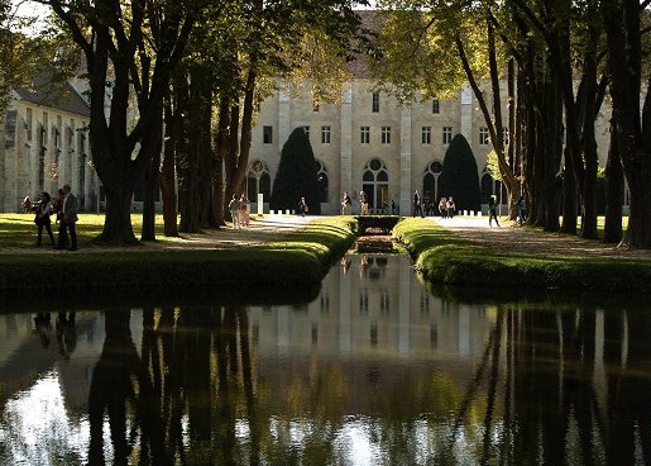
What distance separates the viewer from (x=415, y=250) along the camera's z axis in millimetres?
25690

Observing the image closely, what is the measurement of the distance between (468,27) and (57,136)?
36.3m

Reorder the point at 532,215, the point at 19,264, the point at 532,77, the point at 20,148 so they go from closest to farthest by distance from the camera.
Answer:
1. the point at 19,264
2. the point at 532,77
3. the point at 532,215
4. the point at 20,148

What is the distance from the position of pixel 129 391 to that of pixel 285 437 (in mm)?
2058

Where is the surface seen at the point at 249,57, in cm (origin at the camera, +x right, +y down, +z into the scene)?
(-169, -391, 2309)

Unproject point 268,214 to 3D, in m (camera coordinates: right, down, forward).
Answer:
(-3.29, -1.07, 60.16)

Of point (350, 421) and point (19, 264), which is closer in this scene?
point (350, 421)

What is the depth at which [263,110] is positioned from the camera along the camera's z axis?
69599 mm

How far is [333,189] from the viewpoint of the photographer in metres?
69.6

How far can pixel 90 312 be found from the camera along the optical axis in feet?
45.1

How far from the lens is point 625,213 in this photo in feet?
218

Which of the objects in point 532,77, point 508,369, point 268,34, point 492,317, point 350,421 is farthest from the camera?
point 532,77

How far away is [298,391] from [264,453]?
1940 mm

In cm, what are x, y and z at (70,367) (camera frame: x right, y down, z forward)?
(-232, 122, 955)

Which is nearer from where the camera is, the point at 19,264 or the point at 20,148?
the point at 19,264

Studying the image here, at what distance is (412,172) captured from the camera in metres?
69.4

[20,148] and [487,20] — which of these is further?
[20,148]

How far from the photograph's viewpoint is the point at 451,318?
1343 cm

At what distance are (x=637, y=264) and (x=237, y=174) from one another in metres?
19.7

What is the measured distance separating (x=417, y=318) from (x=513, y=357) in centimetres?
340

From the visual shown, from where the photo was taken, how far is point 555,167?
3043cm

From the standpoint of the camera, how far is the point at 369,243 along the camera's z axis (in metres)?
35.8

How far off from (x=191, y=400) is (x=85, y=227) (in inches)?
1041
